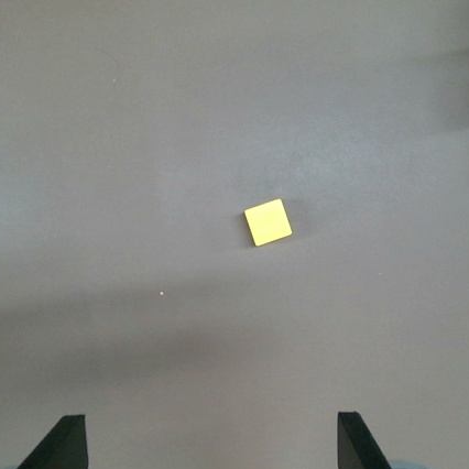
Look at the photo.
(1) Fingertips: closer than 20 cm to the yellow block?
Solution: Nope.
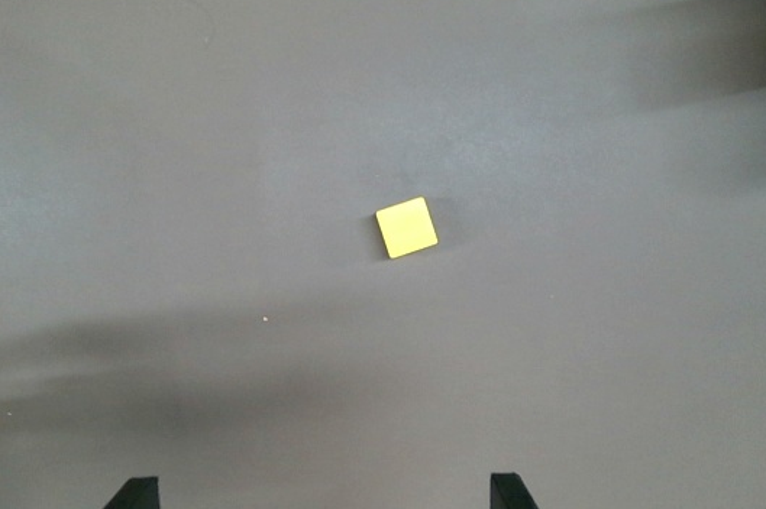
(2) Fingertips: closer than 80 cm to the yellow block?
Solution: Yep.
